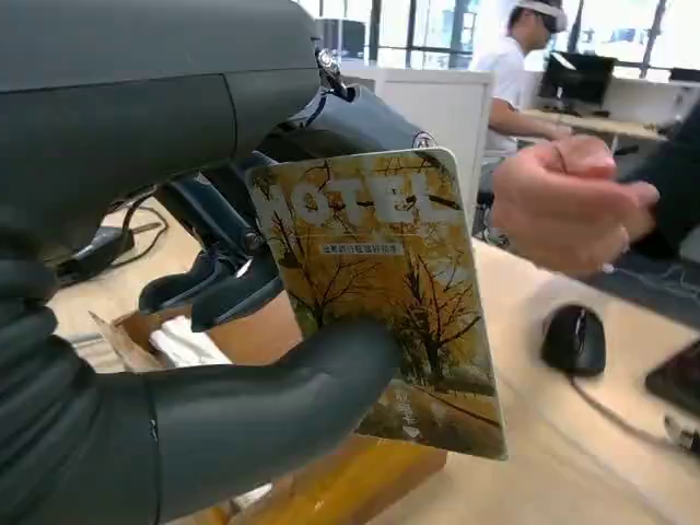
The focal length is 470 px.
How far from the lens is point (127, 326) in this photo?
344 millimetres

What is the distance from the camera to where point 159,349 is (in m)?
0.353

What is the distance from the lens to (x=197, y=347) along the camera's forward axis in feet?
1.146

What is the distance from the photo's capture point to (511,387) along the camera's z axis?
0.406m

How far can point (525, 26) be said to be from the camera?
5.641ft

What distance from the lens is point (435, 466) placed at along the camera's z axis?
318 mm

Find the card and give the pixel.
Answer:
(386, 290)
